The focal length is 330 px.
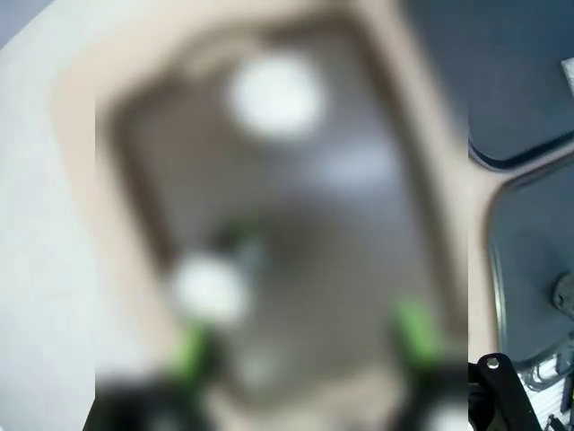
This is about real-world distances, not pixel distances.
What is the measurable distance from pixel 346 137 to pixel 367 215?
3.07 inches

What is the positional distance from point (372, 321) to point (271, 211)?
161 millimetres

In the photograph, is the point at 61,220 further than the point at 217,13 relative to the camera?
Yes

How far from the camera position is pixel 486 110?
0.282 metres

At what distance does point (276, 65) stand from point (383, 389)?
38.2 cm

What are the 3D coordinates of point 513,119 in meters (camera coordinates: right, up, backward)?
(0.246, 0.109, -0.281)

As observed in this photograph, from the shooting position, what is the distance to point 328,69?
0.944ft

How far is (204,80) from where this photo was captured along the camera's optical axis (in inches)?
11.66

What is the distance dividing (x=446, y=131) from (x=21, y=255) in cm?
56.2

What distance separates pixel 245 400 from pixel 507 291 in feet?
1.137

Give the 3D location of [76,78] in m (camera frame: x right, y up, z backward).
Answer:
(-0.248, 0.167, -0.302)

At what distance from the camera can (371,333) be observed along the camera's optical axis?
1.100 ft

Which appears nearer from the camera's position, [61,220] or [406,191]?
[406,191]

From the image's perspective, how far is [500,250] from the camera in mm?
308

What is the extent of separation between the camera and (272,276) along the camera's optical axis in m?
0.330

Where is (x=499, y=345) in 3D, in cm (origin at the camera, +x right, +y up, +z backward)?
(26.8, -15.8, -32.8)

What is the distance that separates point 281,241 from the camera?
32.2cm

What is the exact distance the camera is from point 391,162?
0.985ft

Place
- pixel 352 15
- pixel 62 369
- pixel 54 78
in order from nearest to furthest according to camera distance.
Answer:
1. pixel 352 15
2. pixel 54 78
3. pixel 62 369

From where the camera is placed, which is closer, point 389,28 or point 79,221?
point 389,28

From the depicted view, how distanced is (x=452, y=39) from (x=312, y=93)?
0.164 metres

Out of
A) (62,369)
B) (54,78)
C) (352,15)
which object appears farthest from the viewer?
(62,369)

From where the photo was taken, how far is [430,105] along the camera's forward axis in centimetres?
28.8
